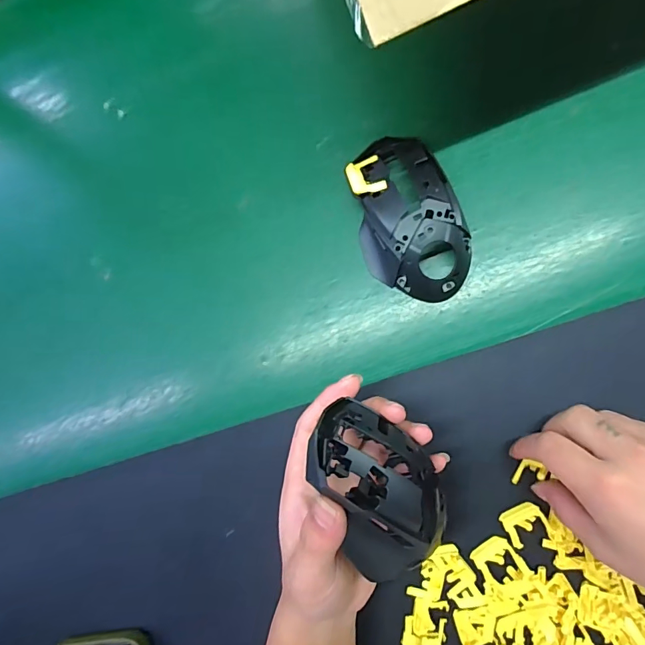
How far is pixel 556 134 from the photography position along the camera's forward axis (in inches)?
12.24

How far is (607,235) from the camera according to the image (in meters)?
0.295

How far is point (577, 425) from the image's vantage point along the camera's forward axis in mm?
241

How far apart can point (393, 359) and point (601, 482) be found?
0.529ft

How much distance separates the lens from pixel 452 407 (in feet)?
1.024

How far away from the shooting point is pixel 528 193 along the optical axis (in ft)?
1.034

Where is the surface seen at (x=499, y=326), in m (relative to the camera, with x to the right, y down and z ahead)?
(0.130, 0.004, 0.310)

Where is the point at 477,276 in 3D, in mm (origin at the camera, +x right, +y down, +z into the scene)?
(114, -32, 316)

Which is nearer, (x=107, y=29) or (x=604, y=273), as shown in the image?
(x=604, y=273)

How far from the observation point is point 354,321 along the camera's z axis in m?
0.340

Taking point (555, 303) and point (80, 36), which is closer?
point (555, 303)

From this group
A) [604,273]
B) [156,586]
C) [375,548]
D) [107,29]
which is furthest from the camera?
[107,29]

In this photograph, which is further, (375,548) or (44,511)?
(44,511)

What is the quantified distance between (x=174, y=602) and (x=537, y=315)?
36.5cm

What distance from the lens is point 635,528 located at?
198 mm

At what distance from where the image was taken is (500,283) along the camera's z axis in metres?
0.312

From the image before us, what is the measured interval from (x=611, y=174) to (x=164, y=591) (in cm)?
46.7

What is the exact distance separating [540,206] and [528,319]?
82mm

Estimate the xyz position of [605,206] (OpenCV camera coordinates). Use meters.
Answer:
(0.201, -0.081, 0.300)

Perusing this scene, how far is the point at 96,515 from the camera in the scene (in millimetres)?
377

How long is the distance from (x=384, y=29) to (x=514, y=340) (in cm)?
20.5

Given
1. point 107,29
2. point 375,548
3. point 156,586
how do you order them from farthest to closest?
point 107,29 > point 156,586 > point 375,548

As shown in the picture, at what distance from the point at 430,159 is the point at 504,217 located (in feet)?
0.218
